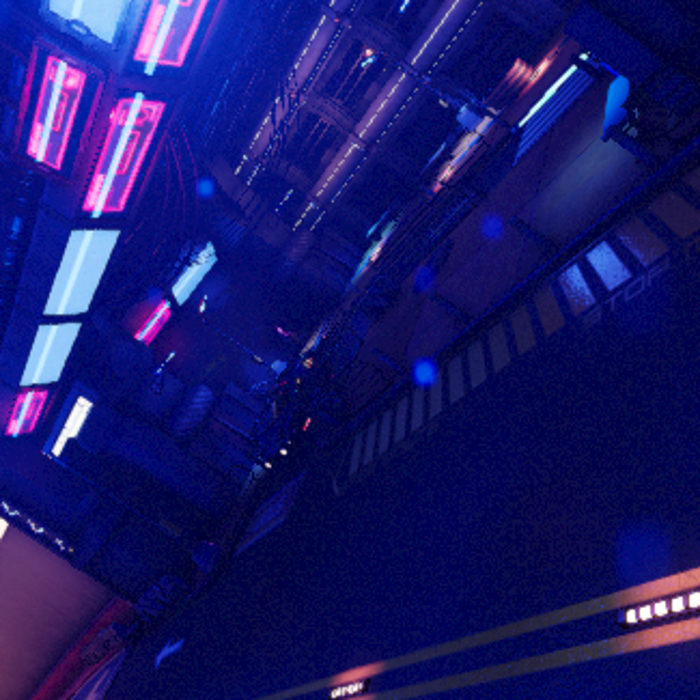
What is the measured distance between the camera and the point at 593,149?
1581 centimetres

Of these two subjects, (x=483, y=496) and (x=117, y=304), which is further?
(x=117, y=304)

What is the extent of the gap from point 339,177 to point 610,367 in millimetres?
29176

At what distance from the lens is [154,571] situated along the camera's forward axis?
94.5 ft

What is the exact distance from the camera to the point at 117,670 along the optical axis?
30.3m

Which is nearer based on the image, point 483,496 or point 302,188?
point 483,496

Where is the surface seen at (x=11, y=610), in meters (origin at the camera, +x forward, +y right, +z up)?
(39.05, -18.91, -14.22)

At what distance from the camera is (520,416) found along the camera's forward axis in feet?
38.9

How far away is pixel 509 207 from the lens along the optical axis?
19.1 metres

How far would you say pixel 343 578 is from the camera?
14.5 meters

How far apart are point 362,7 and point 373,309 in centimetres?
1577

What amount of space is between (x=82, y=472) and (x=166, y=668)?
688 centimetres

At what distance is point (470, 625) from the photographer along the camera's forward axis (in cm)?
972

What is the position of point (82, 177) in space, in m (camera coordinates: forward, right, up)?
(15.83, -6.47, 4.20)

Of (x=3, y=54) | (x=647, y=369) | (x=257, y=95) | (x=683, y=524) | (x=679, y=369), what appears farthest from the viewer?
(x=257, y=95)

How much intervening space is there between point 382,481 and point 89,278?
34.9ft

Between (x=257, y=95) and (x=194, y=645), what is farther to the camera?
(x=257, y=95)

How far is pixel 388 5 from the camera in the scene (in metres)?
31.1

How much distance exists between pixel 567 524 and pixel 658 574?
1.76m

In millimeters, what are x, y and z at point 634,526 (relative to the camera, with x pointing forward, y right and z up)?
(8069, 3062, -1852)

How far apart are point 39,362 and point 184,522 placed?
10328 mm

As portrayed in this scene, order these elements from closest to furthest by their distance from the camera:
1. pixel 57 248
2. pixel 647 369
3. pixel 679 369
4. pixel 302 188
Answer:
pixel 679 369, pixel 647 369, pixel 57 248, pixel 302 188

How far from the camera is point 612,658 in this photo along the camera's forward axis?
732cm
